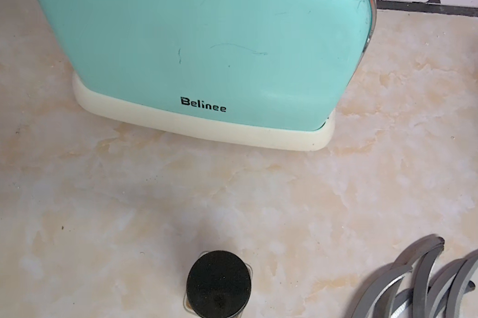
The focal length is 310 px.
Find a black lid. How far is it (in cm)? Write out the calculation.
Pixel: (220, 282)
Edges: (186, 286), (250, 286)
Size in pixels = 250 - 186 = 64 px
True size ~ 4.1 cm
Distance from the camera = focal length * true size / size in pixels = 310 * 4.1 / 64 = 19.9 cm
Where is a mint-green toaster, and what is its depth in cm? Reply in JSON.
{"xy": [214, 34], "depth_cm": 21.4}
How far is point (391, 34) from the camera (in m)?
0.437
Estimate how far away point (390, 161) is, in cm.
37.1
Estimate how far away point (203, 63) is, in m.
0.238
